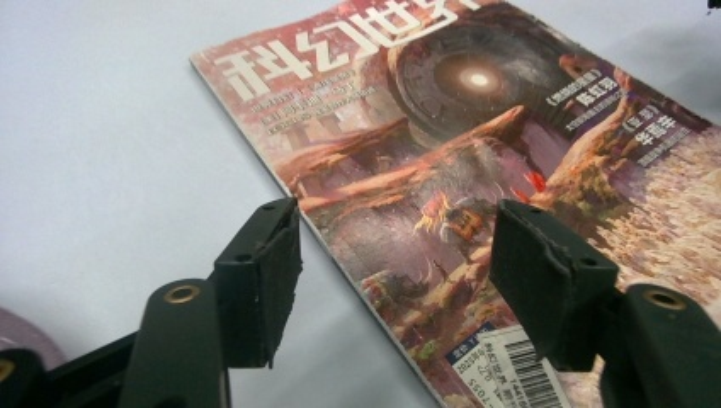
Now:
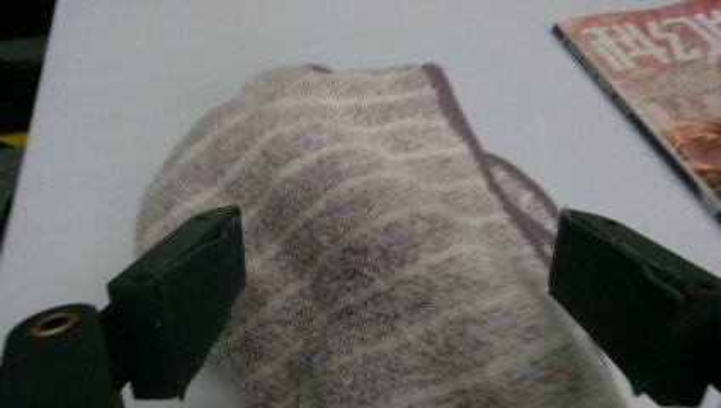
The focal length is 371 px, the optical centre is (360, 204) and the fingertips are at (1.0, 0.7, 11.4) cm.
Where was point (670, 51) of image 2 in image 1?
[314, 64]
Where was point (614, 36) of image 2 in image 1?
[253, 60]
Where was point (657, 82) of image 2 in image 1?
[288, 105]
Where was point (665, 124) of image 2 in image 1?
[284, 158]
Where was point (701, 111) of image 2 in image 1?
[331, 129]
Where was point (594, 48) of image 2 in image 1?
[225, 80]
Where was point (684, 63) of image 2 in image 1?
[325, 75]
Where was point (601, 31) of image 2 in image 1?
[238, 57]
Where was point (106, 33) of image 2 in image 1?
out of view
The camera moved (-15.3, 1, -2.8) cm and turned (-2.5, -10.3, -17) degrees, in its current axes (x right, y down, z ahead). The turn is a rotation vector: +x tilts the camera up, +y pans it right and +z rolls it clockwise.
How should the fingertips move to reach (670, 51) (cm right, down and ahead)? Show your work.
In image 1: (314, 64)
Lens distortion: small
With the camera's turn undone = (314, 64) rotated by (2.5, 10.3, 17) degrees = (426, 47)
Shift in x = 426 - 670 = -244 px
Pixels from centre = 426 - 360 = 66 px
Depth = (focal length · move right - pixels from centre · move ahead) / shift = (371 · (-15.3) - 66 · (-2.8)) / (-244) = (-5676.3 - (-184.8)) / (-244) = -5491.5 / (-244) = 22.5 cm
Right of the camera ≈ 19.0 cm
Down from the camera ≈ -9.4 cm
From the fingertips = (right, down, depth) - fingertips = (19.0, -9.4, 22.5) - (1.0, 0.7, 11.4) = (18.0, -10.1, 11.1) cm
Is that point where the fingertips would close? no
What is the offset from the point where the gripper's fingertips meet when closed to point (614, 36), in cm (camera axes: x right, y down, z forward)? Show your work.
In image 1: (253, 60)
Lens distortion: small
With the camera's turn undone = (253, 60) rotated by (2.5, 10.3, 17) degrees = (368, 30)
Shift in x = 368 - 614 = -246 px
Pixels from centre = 368 - 360 = 8 px
Depth = (focal length · move right - pixels from centre · move ahead) / shift = (371 · (-15.3) - 8 · (-2.8)) / (-246) = (-5676.3 - (-22.4)) / (-246) = -5653.9 / (-246) = 23.0 cm
Right of the camera ≈ 16.0 cm
Down from the camera ≈ -10.6 cm
From the fingertips = (right, down, depth) - fingertips = (16.0, -10.6, 23.0) - (1.0, 0.7, 11.4) = (15.0, -11.3, 11.6) cm
Is that point where the fingertips would close? no
